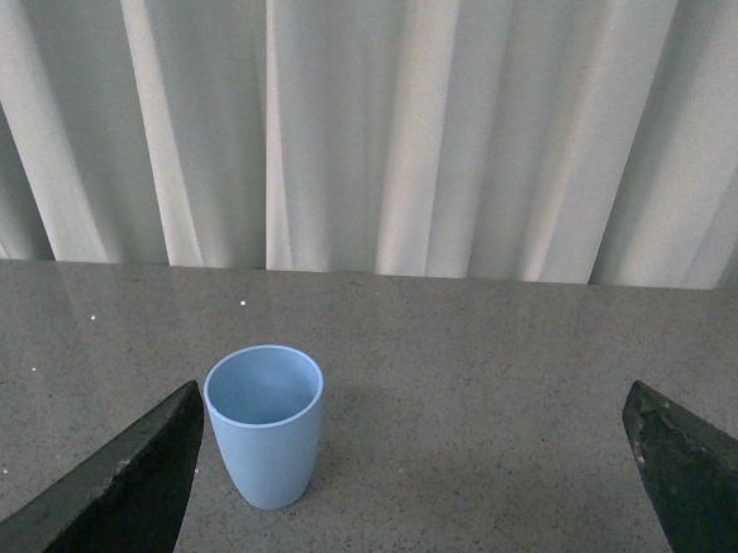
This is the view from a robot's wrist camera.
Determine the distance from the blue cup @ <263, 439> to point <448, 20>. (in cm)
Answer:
42.8 cm
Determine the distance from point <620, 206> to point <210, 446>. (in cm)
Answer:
55.7 cm
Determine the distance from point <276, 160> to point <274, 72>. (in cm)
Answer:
9.8 cm
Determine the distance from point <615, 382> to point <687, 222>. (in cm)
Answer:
25.0 cm
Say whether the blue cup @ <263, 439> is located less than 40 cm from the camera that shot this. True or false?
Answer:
true
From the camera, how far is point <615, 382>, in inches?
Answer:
20.1 in
